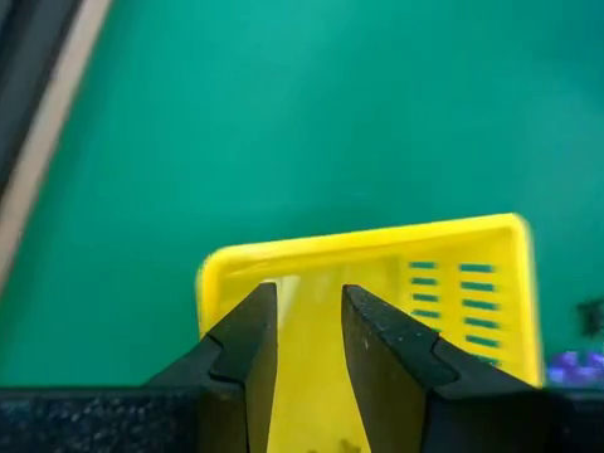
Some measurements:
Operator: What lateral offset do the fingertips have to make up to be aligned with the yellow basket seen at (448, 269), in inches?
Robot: About 2.3 in right, I think.
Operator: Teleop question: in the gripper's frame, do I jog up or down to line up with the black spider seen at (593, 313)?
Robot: The gripper should go down.
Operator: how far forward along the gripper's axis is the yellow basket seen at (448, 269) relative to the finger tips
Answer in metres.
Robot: 0.049 m forward.
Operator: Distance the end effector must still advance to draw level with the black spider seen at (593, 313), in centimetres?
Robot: It's 10.7 cm.
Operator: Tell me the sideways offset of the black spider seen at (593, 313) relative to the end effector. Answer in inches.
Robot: Something like 6.9 in right.
